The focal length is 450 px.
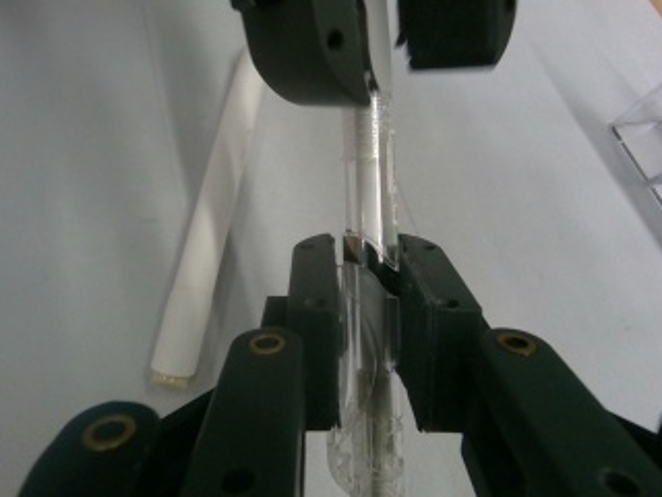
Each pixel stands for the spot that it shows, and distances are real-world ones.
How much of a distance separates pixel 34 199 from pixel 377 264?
124mm

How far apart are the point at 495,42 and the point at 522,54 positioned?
8.54 inches

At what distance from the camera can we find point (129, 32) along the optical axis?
0.614 ft

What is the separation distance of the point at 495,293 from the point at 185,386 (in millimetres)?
127

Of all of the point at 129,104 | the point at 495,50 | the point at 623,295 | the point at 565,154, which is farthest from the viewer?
the point at 565,154

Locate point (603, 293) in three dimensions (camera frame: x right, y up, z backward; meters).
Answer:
(0.125, -0.021, -0.208)

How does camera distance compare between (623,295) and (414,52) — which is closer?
(414,52)

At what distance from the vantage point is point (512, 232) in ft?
0.676

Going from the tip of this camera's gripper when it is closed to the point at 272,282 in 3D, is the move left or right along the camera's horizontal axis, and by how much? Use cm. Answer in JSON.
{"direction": "left", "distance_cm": 2.8}

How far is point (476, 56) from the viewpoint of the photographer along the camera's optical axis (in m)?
0.091

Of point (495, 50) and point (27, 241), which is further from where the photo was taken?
point (27, 241)

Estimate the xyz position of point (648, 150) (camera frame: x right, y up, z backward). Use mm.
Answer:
(177, 55, -252)

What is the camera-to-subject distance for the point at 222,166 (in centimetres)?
16.1

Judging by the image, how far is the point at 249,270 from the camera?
15.8cm

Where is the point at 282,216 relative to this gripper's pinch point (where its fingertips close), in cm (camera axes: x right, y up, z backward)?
(-2.6, 1.9, -6.0)

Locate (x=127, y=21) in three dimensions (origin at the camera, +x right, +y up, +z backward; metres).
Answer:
(-0.087, 0.097, -0.189)

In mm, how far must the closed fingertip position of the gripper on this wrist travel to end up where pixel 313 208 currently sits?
71

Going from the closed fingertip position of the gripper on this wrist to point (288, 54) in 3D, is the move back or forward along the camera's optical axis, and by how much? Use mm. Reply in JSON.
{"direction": "back", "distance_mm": 45}

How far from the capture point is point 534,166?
231mm

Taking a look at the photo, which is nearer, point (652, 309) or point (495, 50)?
point (495, 50)

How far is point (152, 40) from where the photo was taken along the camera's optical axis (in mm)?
189

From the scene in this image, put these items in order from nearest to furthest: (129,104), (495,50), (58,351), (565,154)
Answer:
(495,50)
(58,351)
(129,104)
(565,154)

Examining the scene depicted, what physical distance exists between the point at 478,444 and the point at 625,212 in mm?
222

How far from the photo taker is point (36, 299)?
133 mm

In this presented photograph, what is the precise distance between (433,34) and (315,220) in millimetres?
92

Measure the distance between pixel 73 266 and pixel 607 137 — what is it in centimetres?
28.1

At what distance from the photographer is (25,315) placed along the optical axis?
0.426 ft
